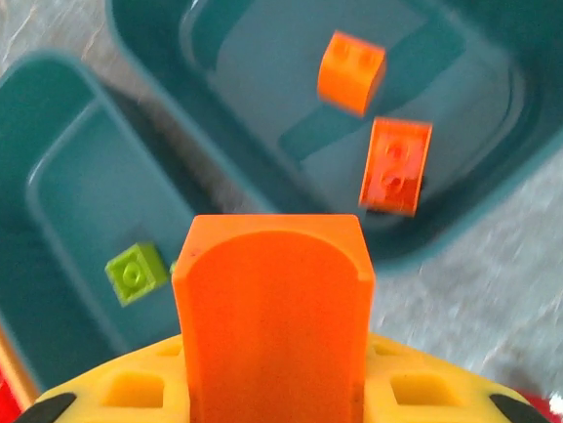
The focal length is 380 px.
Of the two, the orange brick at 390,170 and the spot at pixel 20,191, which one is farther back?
the spot at pixel 20,191

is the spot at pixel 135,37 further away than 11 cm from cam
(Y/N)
Y

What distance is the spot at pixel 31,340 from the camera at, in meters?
approximately 0.260 m

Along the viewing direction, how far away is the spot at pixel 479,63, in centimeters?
approximately 21.9 cm

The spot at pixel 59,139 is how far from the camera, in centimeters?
approximately 31.2 cm

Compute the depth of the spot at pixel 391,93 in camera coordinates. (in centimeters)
approximately 23.5 cm

